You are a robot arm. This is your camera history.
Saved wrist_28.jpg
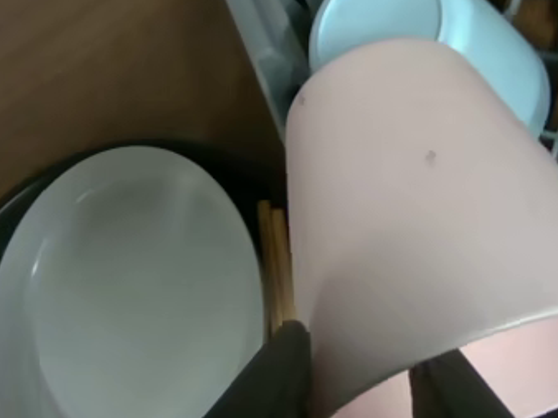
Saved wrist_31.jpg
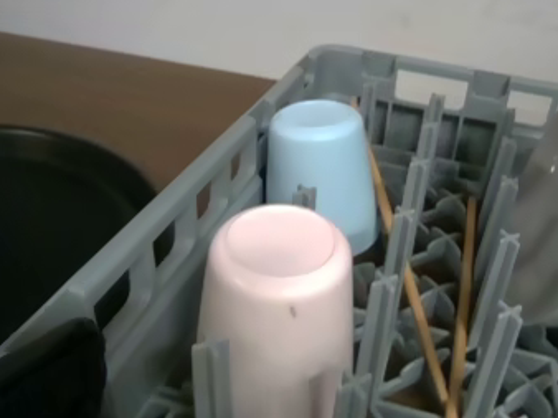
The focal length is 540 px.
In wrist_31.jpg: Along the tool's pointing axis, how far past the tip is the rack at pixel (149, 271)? 12.3 centimetres.
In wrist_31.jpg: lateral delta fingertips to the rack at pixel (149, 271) 9.3 centimetres left.
